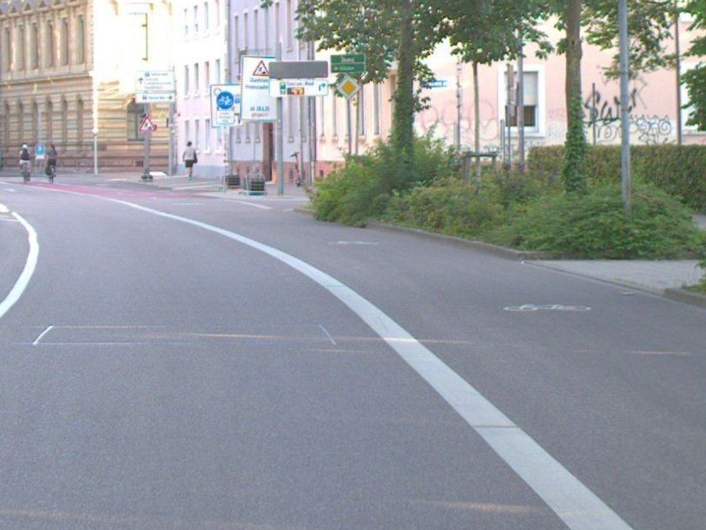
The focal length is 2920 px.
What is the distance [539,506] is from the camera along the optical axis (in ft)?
41.0

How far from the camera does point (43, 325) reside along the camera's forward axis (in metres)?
24.2

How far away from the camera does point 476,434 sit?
15.6 meters

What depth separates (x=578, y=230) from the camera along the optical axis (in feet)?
129

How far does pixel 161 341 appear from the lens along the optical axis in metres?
22.3

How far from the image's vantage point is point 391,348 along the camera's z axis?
21473mm

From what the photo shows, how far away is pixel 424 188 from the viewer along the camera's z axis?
54470 mm

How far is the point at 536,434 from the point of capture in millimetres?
15465

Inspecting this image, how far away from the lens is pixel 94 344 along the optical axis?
21984 mm
